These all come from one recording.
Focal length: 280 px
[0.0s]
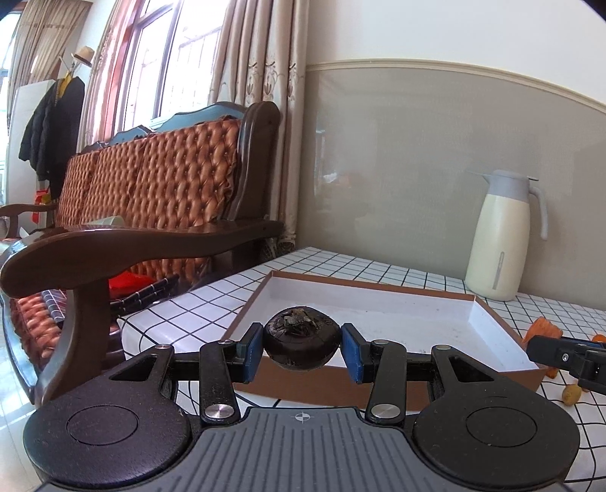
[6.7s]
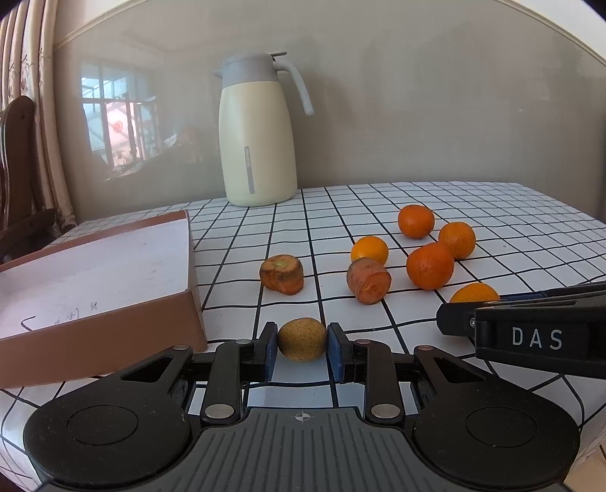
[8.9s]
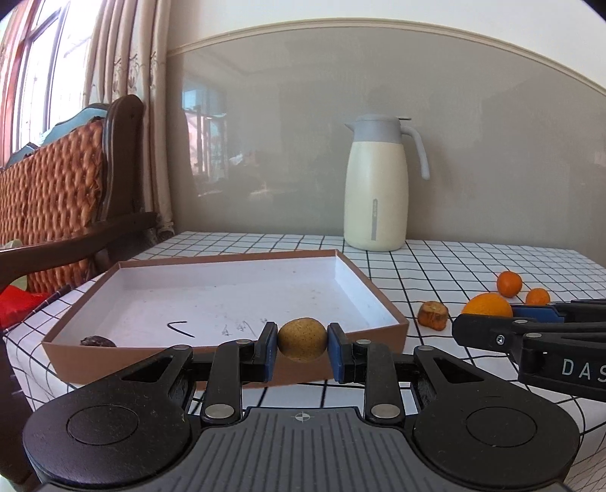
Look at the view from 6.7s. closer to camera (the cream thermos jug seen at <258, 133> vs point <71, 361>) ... Point <71, 361>
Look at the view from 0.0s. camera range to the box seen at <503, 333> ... 29.3 cm
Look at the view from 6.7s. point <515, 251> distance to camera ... 25.2 cm
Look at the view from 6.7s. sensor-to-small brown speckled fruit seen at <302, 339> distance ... 13.8 cm
